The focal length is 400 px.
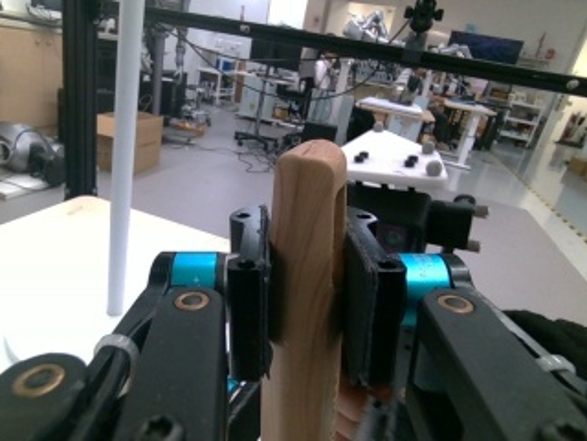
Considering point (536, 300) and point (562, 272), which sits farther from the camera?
point (562, 272)

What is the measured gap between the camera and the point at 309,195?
0.09 m

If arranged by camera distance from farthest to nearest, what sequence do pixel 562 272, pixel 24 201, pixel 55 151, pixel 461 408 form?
pixel 562 272 → pixel 55 151 → pixel 24 201 → pixel 461 408

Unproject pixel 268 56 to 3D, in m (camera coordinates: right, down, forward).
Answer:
(-0.226, -1.466, 3.520)

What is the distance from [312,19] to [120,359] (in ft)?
16.35

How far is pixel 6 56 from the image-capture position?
7.439 feet

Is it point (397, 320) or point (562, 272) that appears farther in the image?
point (562, 272)

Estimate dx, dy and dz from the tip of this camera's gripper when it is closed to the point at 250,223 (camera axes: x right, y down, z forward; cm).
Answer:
(-1.2, -0.5, -1.8)

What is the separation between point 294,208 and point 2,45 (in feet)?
9.73

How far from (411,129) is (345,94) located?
61.8 cm

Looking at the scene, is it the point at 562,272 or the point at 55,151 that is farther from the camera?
the point at 562,272

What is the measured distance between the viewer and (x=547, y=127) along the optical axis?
183.10 inches

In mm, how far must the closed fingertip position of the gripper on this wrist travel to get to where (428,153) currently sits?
101

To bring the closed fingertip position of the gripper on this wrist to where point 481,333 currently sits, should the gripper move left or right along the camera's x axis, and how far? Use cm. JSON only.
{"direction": "right", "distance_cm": 2.8}

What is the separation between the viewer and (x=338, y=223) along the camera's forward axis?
0.09m

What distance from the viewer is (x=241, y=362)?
8.3 centimetres

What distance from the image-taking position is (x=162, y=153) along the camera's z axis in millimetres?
3030

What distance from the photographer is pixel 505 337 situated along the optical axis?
0.06 metres

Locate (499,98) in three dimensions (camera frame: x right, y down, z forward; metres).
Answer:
(2.338, -1.392, 4.694)

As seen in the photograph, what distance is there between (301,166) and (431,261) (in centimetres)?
3.4

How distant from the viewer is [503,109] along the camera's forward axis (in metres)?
4.69

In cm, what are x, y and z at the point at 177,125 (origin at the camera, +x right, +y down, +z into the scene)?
(-105.8, -85.7, 351.5)

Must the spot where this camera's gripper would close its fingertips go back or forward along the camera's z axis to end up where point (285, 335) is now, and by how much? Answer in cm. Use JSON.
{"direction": "back", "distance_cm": 2.3}

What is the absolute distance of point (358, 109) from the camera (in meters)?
3.75

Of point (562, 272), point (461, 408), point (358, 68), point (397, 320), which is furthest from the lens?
point (358, 68)

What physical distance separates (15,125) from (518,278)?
2932 millimetres

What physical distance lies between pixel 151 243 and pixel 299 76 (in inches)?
129.62
